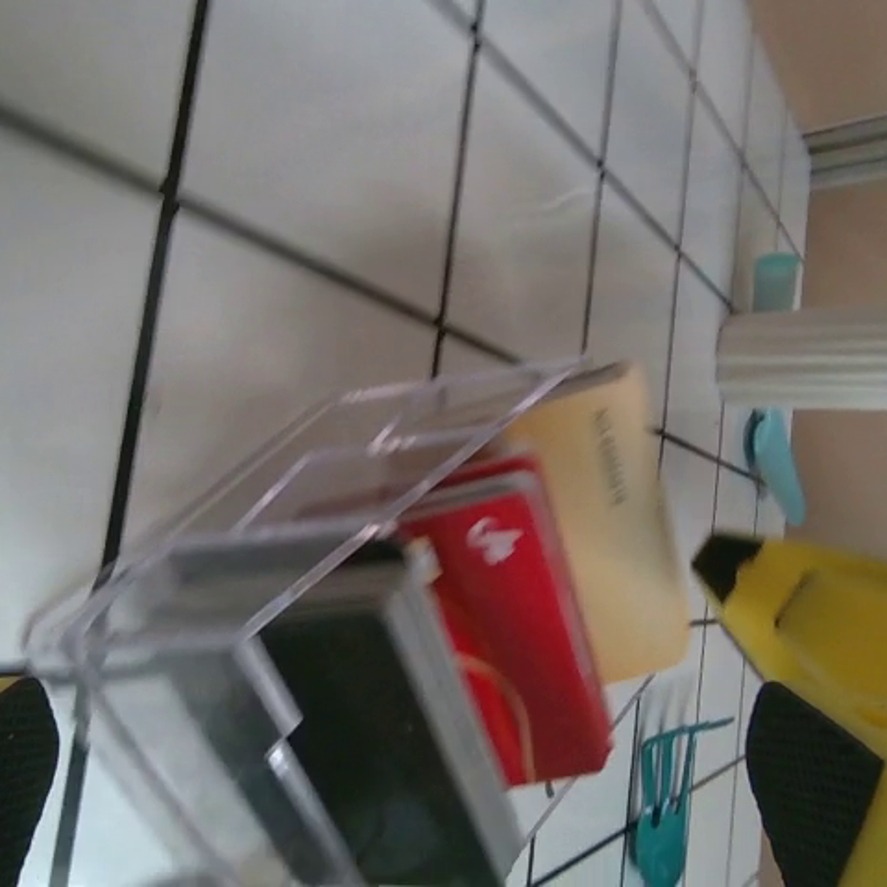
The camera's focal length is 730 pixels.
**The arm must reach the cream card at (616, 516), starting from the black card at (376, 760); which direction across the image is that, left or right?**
right

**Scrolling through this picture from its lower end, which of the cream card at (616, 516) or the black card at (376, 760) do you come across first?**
the black card

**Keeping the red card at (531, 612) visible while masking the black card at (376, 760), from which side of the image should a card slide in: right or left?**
left

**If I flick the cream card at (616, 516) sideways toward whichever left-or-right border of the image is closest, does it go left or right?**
right

